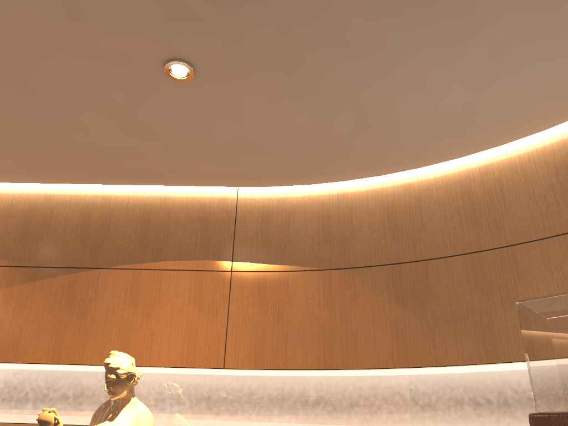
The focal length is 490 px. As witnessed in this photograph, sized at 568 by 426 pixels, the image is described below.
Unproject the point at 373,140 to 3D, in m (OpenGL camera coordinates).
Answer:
(0.63, 0.51, -3.47)

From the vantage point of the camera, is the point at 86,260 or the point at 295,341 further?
the point at 86,260

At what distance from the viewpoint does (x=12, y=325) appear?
3.74 metres

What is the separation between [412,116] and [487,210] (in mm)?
891

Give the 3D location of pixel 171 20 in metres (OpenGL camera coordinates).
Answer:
(-0.58, 1.00, -2.55)

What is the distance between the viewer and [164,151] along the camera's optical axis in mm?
3668

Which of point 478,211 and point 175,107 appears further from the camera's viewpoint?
point 478,211

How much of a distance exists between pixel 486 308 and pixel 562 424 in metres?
1.23

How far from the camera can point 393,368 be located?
335 centimetres

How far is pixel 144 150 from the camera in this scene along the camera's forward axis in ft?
12.0

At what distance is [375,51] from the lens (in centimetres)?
271

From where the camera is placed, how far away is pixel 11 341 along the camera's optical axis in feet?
12.1

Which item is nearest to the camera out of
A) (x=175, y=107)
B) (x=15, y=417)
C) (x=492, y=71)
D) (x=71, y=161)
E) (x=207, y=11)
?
(x=207, y=11)

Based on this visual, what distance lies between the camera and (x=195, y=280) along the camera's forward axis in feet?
12.7

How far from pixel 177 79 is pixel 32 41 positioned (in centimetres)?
80

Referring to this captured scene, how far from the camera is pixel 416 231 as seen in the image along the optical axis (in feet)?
12.1

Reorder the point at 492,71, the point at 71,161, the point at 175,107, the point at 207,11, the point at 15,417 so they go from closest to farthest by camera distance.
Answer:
the point at 207,11
the point at 492,71
the point at 175,107
the point at 15,417
the point at 71,161

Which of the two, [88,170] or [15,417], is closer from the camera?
[15,417]

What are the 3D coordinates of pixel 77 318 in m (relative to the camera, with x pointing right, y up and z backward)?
(-1.58, -0.80, -3.76)

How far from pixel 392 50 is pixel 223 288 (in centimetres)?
215

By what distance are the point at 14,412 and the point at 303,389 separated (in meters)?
2.04

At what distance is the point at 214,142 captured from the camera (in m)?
3.55

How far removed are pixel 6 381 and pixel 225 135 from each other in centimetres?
239
